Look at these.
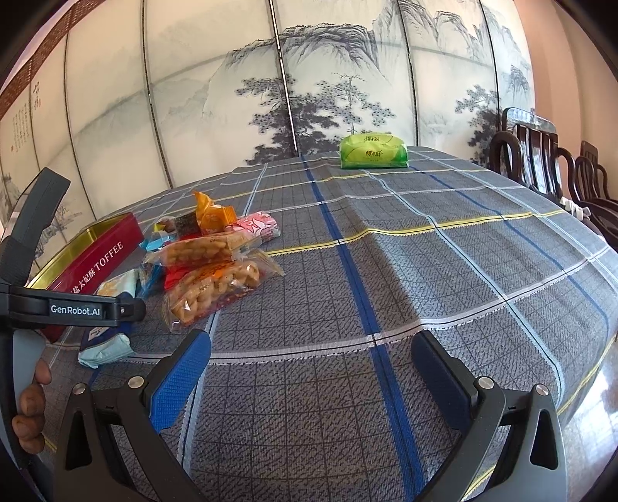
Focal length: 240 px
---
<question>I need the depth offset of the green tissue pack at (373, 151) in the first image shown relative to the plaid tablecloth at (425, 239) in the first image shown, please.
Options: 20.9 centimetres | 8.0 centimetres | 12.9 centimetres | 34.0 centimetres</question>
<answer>20.9 centimetres</answer>
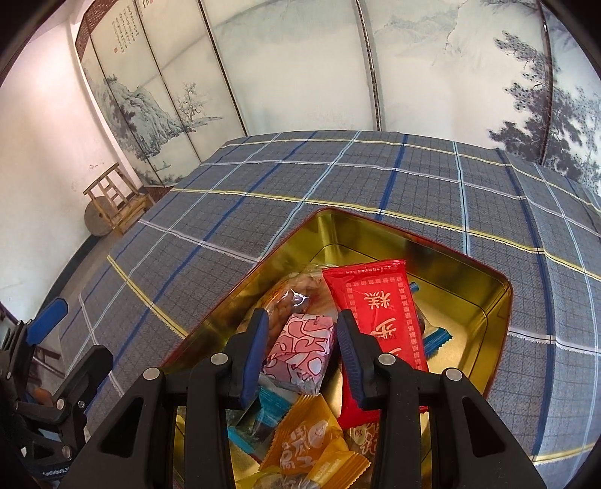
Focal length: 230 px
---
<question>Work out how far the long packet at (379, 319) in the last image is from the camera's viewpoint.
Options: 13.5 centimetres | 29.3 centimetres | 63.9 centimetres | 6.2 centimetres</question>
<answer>13.5 centimetres</answer>
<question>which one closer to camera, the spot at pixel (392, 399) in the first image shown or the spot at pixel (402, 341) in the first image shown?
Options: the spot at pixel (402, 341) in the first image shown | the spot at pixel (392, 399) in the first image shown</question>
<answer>the spot at pixel (392, 399) in the first image shown</answer>
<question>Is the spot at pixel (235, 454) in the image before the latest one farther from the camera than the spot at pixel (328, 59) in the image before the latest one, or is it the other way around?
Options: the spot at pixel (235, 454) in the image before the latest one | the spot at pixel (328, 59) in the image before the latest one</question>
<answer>the spot at pixel (328, 59) in the image before the latest one</answer>
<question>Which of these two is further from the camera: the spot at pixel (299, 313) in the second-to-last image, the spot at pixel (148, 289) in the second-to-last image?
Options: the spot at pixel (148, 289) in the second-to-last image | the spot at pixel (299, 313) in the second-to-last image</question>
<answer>the spot at pixel (148, 289) in the second-to-last image</answer>
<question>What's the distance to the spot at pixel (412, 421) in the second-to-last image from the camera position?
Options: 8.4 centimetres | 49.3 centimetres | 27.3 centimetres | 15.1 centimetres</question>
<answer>8.4 centimetres</answer>
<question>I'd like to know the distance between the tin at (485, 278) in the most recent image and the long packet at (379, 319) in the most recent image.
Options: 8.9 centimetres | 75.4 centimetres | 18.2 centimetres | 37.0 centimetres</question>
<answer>8.9 centimetres</answer>
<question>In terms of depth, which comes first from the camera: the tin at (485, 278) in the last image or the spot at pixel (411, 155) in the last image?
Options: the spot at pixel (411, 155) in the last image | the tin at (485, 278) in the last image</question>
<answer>the tin at (485, 278) in the last image</answer>
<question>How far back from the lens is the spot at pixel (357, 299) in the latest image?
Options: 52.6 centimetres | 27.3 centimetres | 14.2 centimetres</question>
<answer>14.2 centimetres</answer>
